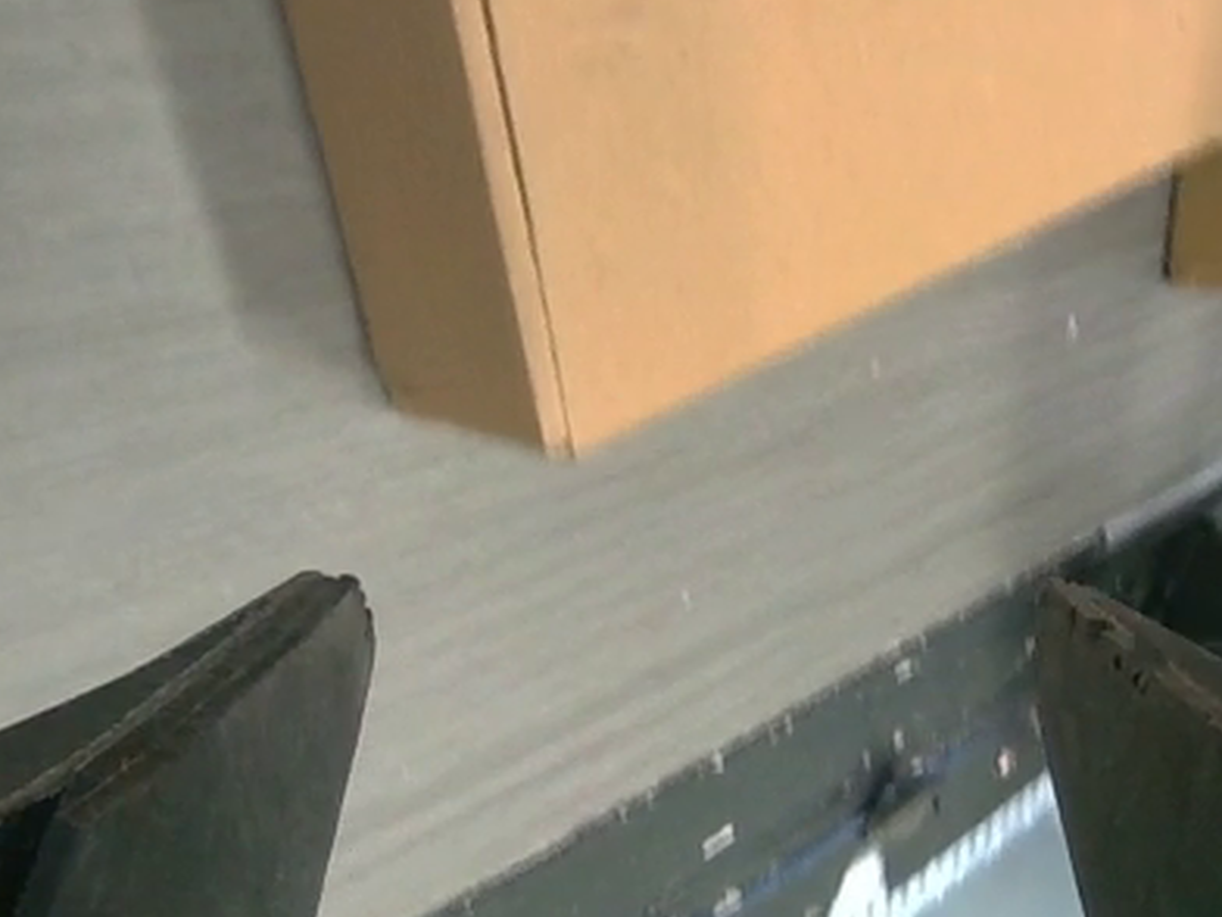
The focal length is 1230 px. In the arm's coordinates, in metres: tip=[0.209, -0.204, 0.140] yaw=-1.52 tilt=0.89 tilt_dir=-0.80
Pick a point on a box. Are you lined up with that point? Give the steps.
Box: at (712, 20)
Where the gripper would land if it went straight down: (246, 384)
Gap right in the image ≈ 0.066 m
Gap up in the image ≈ 0.068 m
Image right, in the arm's axes = (cos(yaw), sin(yaw)) = (cos(-1.52), sin(-1.52)) = (0.051, -0.999)
Image up, in the arm's axes = (-sin(yaw), cos(yaw)) = (0.999, 0.051)
Move = gap right × image right + gap up × image up = 0.066 × (0.051, -0.999) + 0.068 × (0.999, 0.051) = (0.071, -0.062) m
New position = tip + move = (0.209, -0.204) + (0.071, -0.062) = (0.280, -0.266) m
Distance to move = √(0.071² + (-0.062)²) = 0.094 m
Lined up (within 0.02 m)? 0.094 ≥ 0.02, so no
